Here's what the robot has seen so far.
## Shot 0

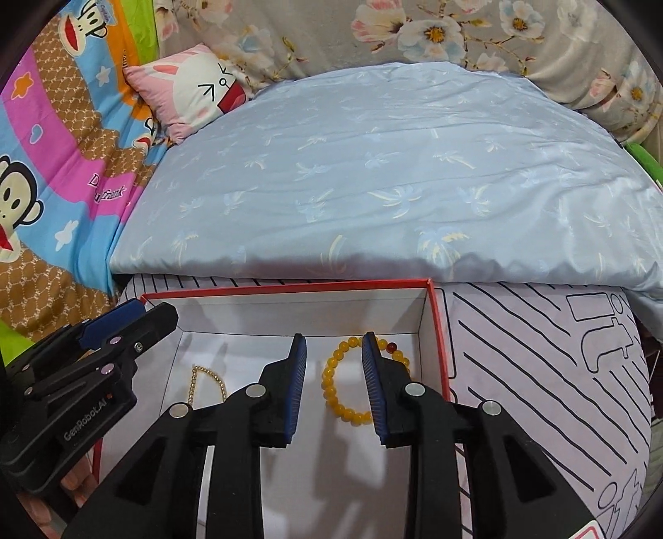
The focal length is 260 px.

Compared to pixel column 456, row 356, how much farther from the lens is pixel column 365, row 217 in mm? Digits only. 56
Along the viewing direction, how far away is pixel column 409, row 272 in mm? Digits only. 190
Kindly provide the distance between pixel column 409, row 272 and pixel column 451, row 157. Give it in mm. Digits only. 183
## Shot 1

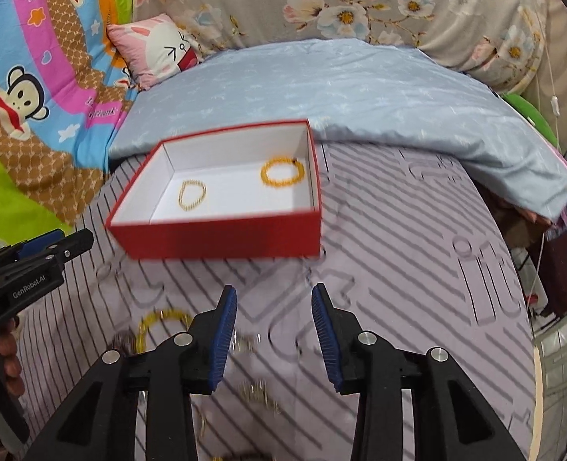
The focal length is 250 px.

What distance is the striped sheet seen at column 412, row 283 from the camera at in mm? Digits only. 216
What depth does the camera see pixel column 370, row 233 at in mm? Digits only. 261
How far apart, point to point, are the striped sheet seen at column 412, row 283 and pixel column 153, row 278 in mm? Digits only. 274
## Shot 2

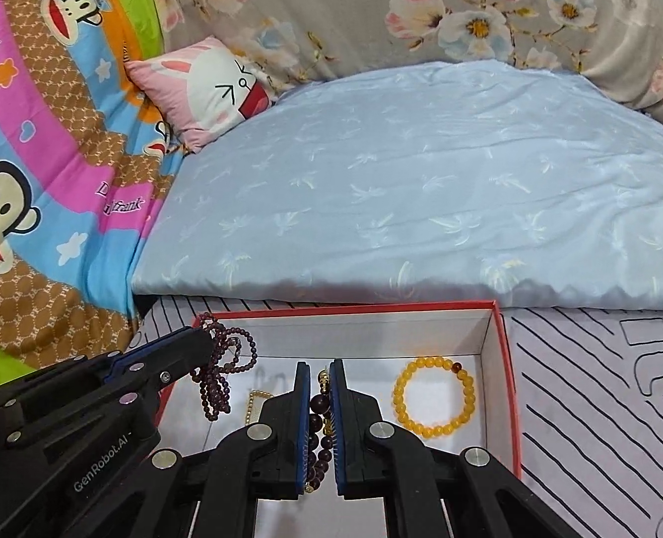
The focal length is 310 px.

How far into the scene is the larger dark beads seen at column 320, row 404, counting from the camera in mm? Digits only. 113
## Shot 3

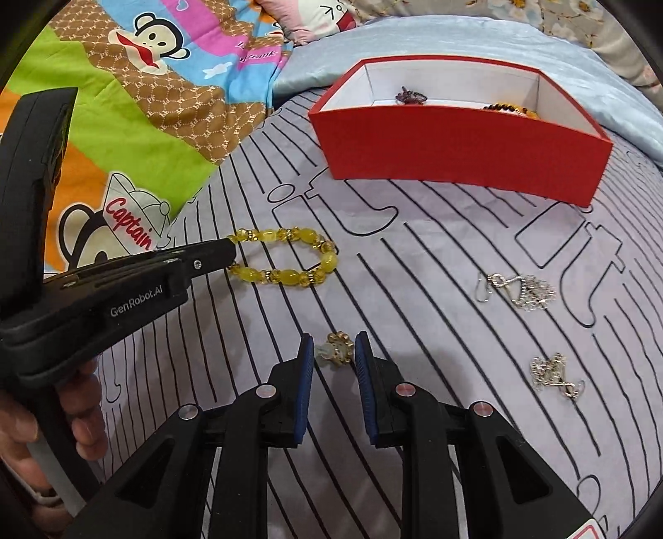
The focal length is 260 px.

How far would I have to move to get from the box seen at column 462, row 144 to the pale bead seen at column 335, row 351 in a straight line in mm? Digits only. 154
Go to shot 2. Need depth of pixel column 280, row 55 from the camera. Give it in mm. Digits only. 795
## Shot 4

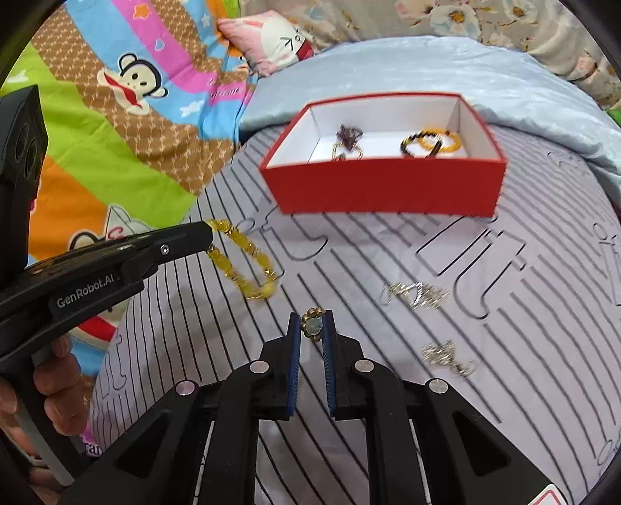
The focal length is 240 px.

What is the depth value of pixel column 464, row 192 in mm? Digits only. 173
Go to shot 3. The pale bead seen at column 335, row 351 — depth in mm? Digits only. 138
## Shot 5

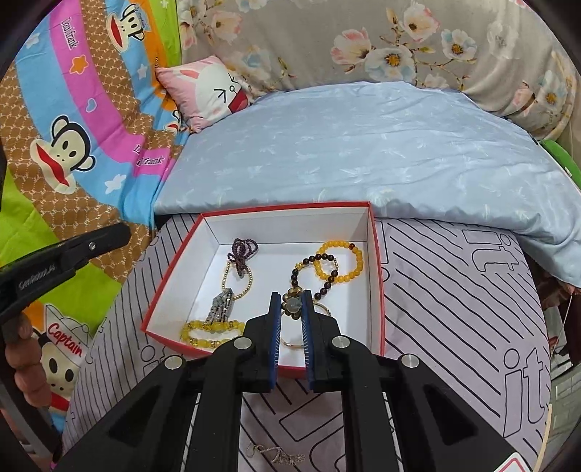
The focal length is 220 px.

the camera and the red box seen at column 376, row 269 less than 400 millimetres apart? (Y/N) Y
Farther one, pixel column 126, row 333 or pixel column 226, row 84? pixel column 226, row 84
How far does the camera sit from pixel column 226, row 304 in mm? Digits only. 255
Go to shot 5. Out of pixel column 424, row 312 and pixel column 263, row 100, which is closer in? pixel column 424, row 312
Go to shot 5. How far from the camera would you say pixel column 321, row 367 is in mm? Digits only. 67
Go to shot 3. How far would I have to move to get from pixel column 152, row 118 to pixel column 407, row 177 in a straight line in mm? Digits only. 399
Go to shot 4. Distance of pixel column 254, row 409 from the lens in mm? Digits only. 59
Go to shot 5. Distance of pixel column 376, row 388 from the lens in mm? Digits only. 51
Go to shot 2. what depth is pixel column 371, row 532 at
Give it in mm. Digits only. 142
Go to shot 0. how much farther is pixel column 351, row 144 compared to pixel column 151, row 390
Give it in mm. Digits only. 128
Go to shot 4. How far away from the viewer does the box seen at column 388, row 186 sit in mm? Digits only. 196
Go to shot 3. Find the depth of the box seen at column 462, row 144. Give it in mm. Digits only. 138
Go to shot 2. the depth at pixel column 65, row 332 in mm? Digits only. 317
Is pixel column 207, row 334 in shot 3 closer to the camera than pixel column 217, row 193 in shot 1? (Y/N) Y
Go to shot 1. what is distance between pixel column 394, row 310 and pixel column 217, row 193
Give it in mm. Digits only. 263
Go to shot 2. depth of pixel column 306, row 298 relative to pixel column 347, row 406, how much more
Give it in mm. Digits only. 194
